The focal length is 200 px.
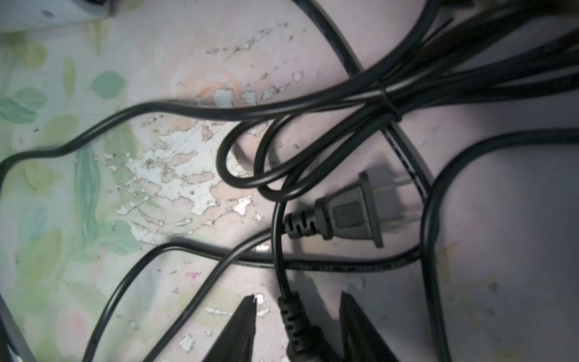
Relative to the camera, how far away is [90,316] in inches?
5.59

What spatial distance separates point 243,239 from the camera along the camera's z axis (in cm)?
10.8

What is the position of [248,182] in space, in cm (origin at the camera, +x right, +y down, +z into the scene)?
(-2.0, -0.2, 9.4)

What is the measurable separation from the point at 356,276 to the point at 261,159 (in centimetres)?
6.8

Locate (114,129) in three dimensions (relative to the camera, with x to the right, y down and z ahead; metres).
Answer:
(-0.107, -0.032, 0.123)

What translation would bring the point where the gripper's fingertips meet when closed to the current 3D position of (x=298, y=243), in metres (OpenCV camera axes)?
(0.003, -0.024, 0.005)

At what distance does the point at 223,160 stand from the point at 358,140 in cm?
6.3

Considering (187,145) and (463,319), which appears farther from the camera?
(187,145)

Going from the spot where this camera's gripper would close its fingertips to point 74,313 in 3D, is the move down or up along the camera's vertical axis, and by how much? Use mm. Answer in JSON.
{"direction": "down", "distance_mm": 34}

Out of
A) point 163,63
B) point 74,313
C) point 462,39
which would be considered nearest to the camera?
point 462,39

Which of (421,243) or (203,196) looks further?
(203,196)

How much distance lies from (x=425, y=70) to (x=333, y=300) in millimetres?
99

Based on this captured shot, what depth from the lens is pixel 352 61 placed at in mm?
86

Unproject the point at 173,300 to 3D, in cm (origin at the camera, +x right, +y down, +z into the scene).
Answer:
(-7.1, 6.4, 12.3)

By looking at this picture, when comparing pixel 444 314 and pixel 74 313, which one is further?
pixel 74 313

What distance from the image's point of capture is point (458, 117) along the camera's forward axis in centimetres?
8.1

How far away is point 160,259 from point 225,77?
0.105m

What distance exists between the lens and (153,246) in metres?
0.123

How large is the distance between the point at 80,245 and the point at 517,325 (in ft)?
0.794

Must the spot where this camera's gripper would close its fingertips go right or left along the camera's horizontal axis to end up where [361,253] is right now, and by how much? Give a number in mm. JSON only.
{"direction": "right", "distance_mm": 32}

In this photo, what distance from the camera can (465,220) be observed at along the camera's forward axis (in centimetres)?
8.3

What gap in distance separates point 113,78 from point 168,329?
14.4 centimetres

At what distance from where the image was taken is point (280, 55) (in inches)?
3.76

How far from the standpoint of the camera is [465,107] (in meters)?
0.080

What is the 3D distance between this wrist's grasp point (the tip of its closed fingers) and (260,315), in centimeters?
2.6

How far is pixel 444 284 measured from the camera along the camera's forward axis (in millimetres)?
86

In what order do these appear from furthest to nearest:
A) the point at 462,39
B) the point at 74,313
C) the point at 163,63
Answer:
1. the point at 74,313
2. the point at 163,63
3. the point at 462,39
